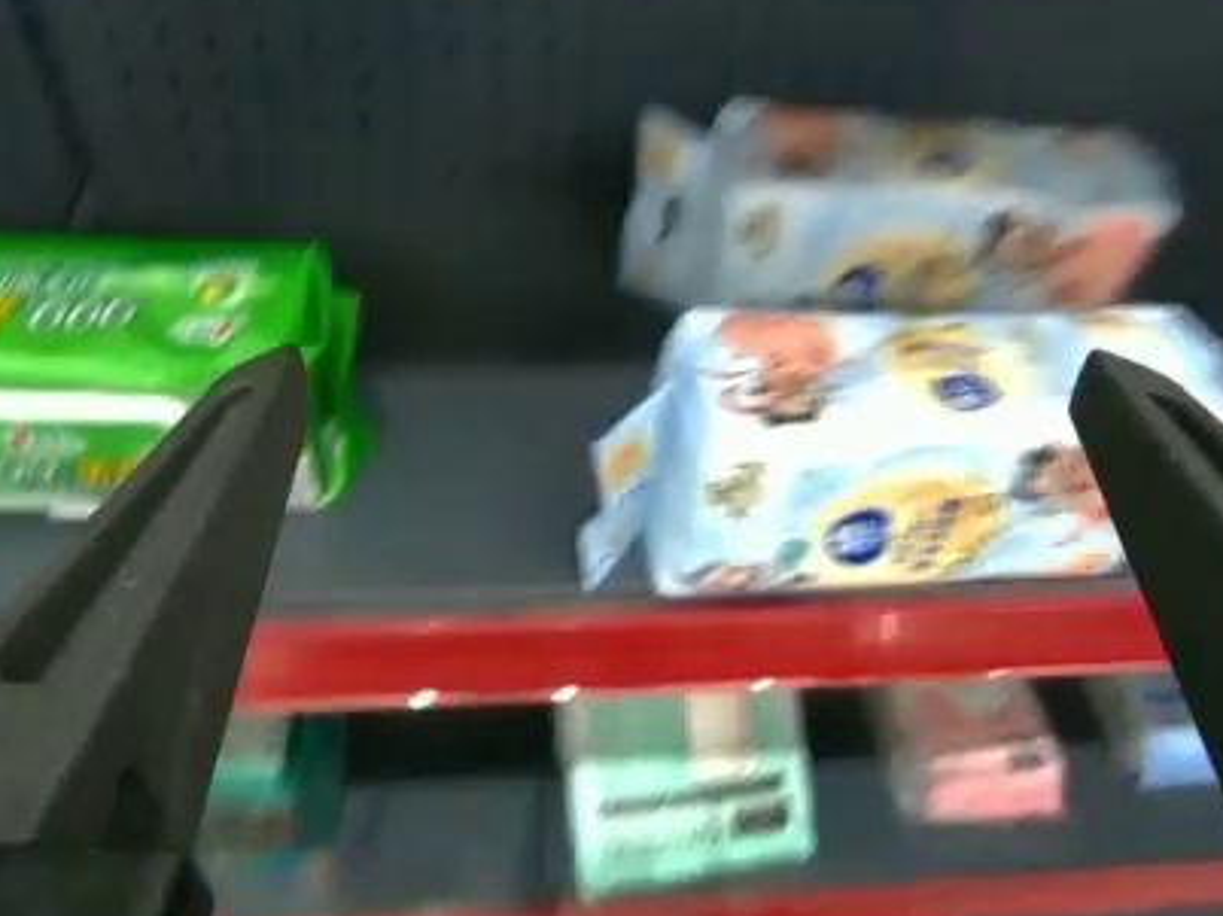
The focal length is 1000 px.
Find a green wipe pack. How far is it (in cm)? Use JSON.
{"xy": [47, 345], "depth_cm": 33.4}
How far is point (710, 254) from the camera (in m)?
0.47
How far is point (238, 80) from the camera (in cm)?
52.2
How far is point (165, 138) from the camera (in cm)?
53.9
